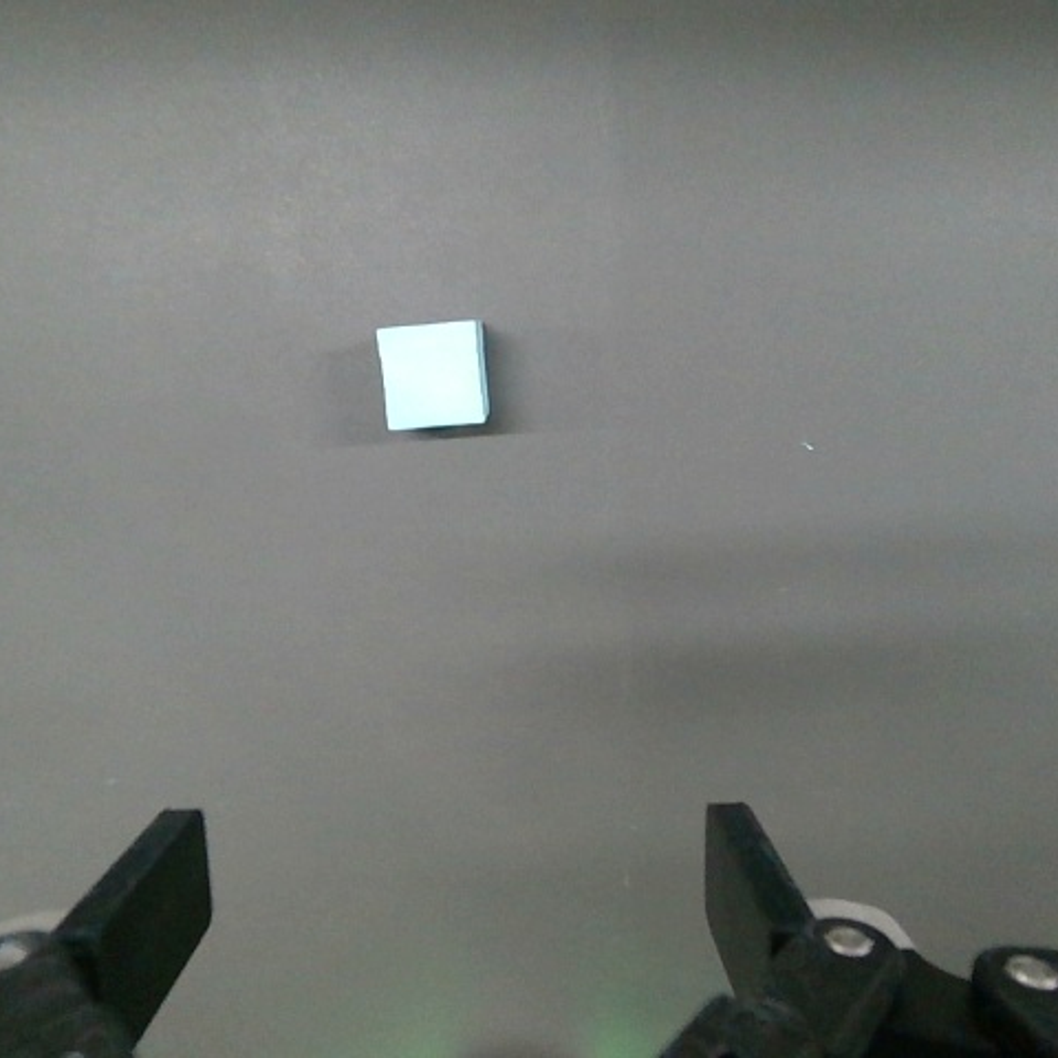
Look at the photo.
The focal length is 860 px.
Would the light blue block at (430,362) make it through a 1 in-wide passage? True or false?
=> False.
